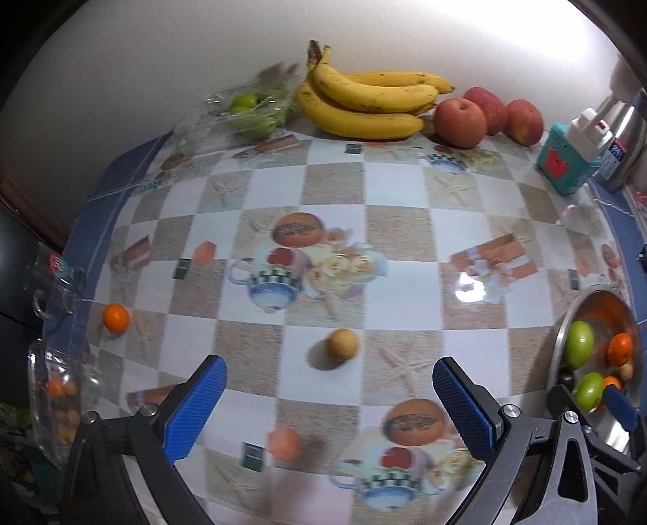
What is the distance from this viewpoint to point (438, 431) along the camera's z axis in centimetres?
15.8

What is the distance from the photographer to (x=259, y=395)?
18.5cm

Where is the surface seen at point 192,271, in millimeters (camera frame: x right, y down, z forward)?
(-143, -14, 236)

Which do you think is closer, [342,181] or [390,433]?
[390,433]

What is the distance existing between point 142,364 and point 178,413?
211 mm

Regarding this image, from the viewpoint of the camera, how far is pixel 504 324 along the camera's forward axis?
18.0 centimetres

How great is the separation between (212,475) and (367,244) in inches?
10.29

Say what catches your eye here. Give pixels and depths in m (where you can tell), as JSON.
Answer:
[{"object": "orange", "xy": [115, 317], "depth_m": 0.200}, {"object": "checked cloth", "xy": [404, 259], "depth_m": 0.214}, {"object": "tan fruit", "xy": [342, 343], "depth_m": 0.172}, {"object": "glass bowl", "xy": [53, 408]}]

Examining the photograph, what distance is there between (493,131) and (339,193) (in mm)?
275

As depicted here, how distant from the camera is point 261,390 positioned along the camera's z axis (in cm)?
18.7

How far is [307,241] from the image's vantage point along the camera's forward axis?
23.1 cm

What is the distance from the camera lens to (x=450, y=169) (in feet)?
0.803

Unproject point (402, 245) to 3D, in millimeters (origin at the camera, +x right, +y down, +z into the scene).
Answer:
(69, -36, 218)

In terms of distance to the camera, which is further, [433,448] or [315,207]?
[315,207]

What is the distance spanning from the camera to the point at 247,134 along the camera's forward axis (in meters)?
0.292

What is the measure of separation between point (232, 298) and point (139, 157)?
453mm

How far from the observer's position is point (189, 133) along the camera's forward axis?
27.8 cm
